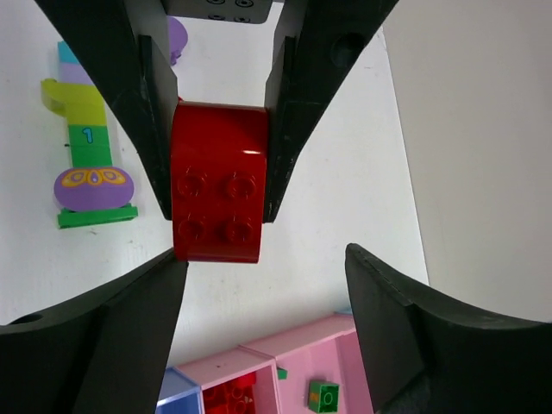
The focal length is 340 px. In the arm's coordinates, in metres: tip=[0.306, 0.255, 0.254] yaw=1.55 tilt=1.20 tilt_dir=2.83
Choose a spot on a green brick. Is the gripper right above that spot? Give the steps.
Green brick: at (90, 135)
Going straight down, the gripper lands at: (134, 274)
Offset right in the image ≈ -0.056 m
Offset up in the image ≈ 0.120 m
Image right, in the arm's axes = (cos(yaw), sin(yaw)) = (cos(1.55), sin(1.55)) = (0.021, 1.000)
Image up, in the arm's axes = (-sin(yaw), cos(yaw)) = (-1.000, 0.021)
Move = offset right × image right + offset up × image up = -0.056 × (0.021, 1.000) + 0.120 × (-1.000, 0.021) = (-0.121, -0.053) m
Goal = tip + move = (0.306, 0.255) + (-0.121, -0.053) = (0.185, 0.202) m
Length of the move = √((-0.121)² + (-0.053)²) = 0.132 m
Lined up (within 0.02 m)? 0.132 ≥ 0.02, so no
